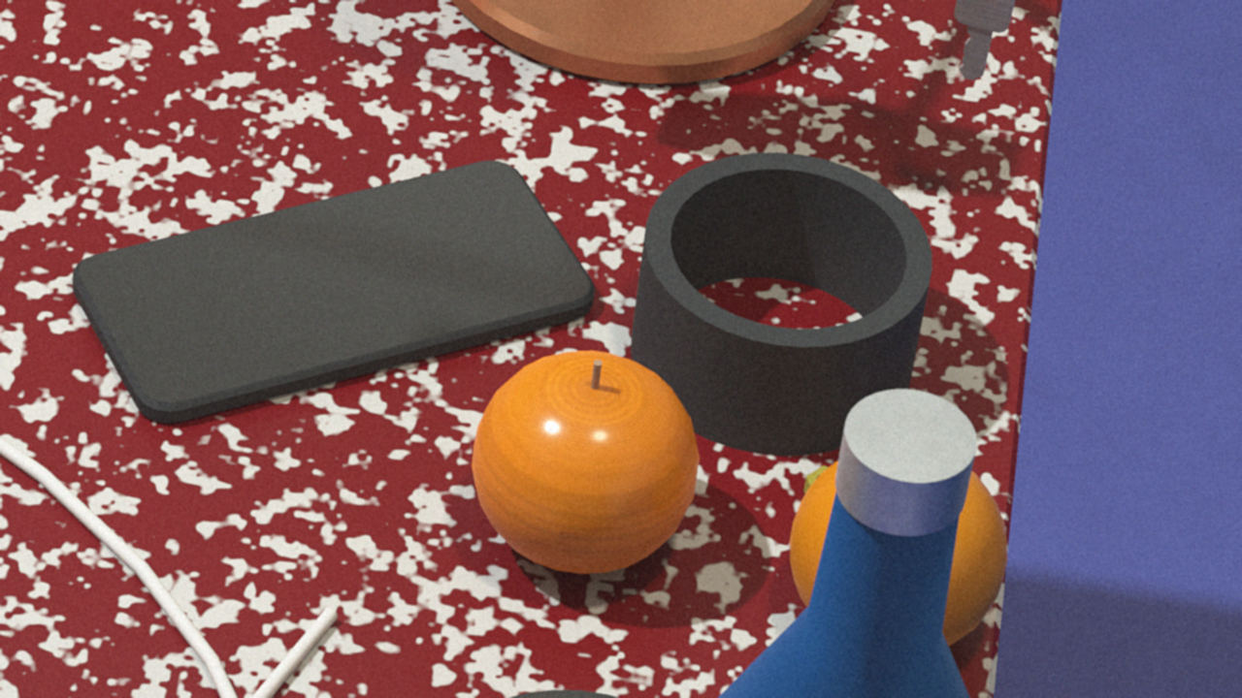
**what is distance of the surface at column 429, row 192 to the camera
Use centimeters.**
The surface at column 429, row 192 has a depth from the camera of 150cm.

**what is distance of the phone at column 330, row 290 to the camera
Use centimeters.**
The phone at column 330, row 290 has a depth from the camera of 146cm.

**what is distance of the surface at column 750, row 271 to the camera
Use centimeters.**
The surface at column 750, row 271 has a depth from the camera of 149cm.

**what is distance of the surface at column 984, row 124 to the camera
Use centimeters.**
The surface at column 984, row 124 has a depth from the camera of 156cm.

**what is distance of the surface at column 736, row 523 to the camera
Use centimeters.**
The surface at column 736, row 523 has a depth from the camera of 141cm.

